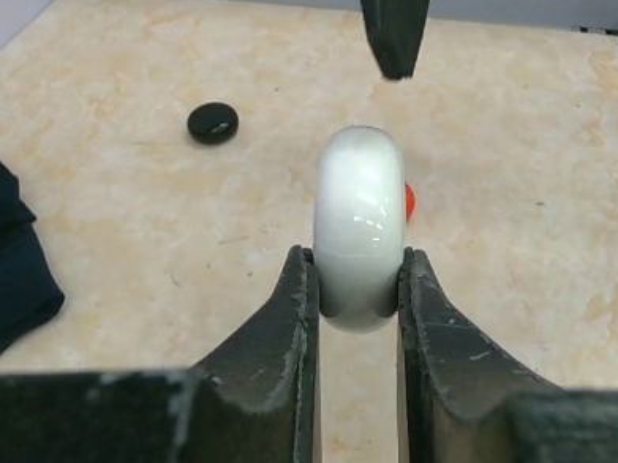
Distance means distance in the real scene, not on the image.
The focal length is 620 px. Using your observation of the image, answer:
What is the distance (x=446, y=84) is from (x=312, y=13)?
0.697 ft

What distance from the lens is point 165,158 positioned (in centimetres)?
58.8

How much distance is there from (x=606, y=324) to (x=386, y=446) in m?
0.18

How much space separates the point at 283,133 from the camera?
59.9 cm

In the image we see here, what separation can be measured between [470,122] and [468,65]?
9.5 cm

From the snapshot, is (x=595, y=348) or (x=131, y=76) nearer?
(x=595, y=348)

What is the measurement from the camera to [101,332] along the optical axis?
0.47m

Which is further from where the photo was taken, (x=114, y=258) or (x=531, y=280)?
(x=114, y=258)

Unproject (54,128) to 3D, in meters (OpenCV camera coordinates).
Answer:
(-0.253, -0.103, 0.631)

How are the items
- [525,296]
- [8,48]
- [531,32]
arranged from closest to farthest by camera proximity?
[525,296] → [531,32] → [8,48]

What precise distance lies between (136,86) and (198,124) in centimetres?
12.2

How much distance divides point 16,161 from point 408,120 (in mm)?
376

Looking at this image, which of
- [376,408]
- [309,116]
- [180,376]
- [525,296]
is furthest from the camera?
[309,116]

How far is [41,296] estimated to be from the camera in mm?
466

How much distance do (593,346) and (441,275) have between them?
0.12 m

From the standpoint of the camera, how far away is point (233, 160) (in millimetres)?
579

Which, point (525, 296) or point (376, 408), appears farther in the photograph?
point (525, 296)

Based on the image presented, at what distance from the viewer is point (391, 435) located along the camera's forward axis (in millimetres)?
400

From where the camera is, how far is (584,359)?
41.9 centimetres

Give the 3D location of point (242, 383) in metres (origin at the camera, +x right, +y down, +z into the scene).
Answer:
(-0.008, 0.018, 0.078)

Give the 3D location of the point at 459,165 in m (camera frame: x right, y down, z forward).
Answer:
(0.137, -0.061, 0.551)

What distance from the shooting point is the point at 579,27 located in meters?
0.72

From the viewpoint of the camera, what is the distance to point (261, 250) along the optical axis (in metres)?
0.51
